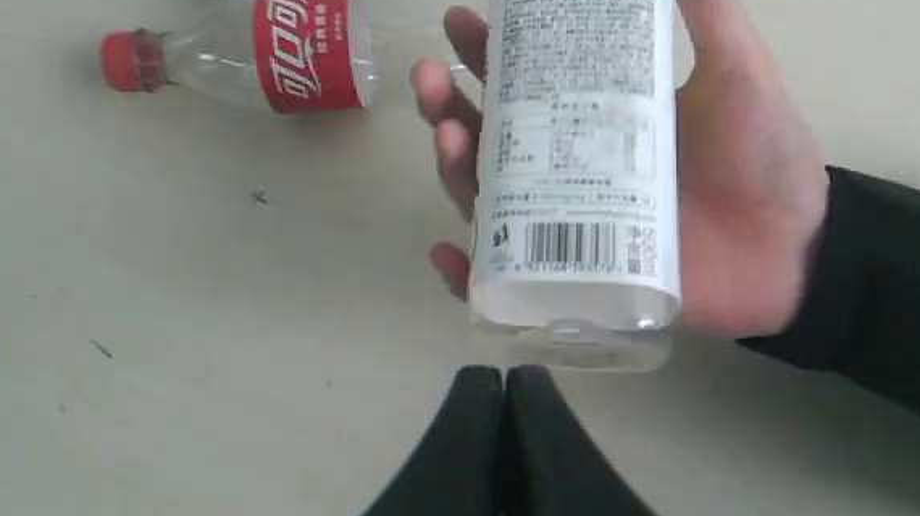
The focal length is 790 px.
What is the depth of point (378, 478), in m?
0.375
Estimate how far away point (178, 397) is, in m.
0.392
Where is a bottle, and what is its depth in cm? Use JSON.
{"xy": [575, 279], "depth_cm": 19.5}
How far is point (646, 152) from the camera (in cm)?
20.5
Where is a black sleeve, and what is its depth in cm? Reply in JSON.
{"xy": [909, 315], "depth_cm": 26.4}
